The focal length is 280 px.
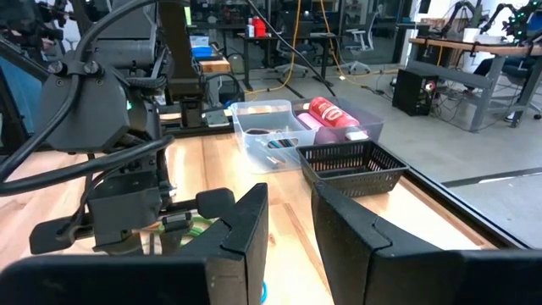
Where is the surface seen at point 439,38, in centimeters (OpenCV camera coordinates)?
(212.9, -140.2, 342.4)

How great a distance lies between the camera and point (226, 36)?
14.517 ft

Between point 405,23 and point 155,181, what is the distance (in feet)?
17.389

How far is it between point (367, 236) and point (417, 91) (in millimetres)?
3778

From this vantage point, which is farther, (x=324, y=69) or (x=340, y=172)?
(x=324, y=69)

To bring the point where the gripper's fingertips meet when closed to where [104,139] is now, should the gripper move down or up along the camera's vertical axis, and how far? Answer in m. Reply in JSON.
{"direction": "up", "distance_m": 0.026}

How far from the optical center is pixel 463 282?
0.122 feet

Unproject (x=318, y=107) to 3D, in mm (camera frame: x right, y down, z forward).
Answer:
(108, -96, 615)

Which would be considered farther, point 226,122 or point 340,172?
point 226,122

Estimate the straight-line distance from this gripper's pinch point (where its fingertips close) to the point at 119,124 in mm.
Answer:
148

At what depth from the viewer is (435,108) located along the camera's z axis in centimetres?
348.2

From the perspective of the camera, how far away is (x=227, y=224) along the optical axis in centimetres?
7.2

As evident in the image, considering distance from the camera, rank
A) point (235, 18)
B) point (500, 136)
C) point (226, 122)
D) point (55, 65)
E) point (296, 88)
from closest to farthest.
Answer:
1. point (55, 65)
2. point (226, 122)
3. point (500, 136)
4. point (235, 18)
5. point (296, 88)

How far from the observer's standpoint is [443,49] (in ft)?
11.375

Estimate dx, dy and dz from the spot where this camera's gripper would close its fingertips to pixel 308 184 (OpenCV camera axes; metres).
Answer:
(0.056, 0.040, 0.368)

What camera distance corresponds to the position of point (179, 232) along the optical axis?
0.271m

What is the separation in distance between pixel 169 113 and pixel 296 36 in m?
4.037

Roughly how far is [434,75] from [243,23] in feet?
8.840

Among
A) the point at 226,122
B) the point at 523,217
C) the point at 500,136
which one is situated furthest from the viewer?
the point at 500,136

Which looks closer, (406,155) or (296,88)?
(406,155)

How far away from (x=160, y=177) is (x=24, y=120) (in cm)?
51.8

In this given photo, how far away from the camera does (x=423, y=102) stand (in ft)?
11.076

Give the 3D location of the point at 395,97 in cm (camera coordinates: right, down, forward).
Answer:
(165.9, -70.9, 365.3)

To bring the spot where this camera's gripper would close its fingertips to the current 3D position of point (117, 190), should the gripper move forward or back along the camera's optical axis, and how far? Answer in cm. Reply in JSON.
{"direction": "forward", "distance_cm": 10.9}

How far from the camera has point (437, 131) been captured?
9.900 feet

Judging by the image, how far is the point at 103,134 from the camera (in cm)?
19.1

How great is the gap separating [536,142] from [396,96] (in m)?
1.483
